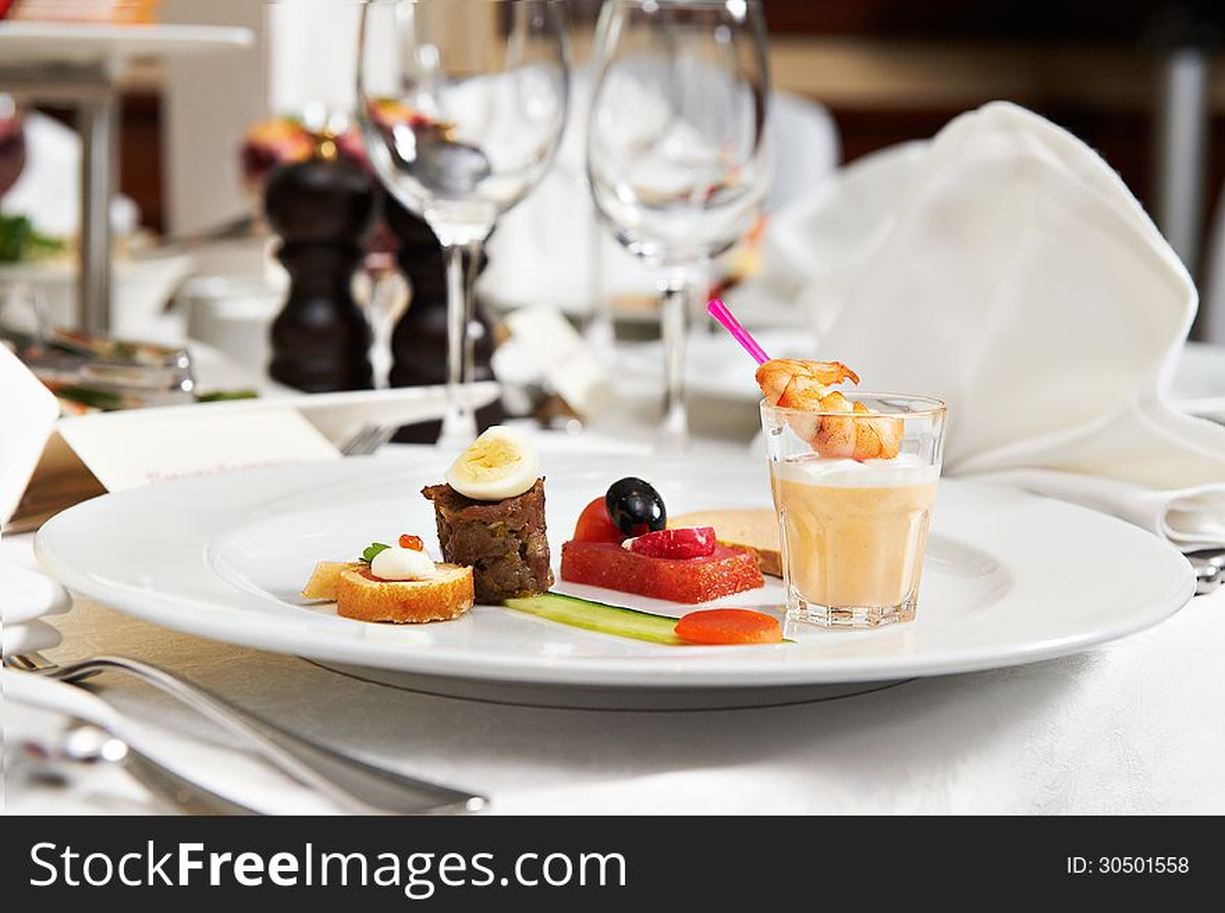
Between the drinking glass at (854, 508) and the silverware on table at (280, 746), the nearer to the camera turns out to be the silverware on table.
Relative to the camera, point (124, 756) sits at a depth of 0.530 m.
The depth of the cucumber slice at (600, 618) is 0.621 m.
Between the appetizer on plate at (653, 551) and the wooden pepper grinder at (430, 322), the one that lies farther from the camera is the wooden pepper grinder.
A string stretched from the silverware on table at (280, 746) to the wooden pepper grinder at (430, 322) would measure 0.460 m.
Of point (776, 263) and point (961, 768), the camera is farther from point (776, 263).
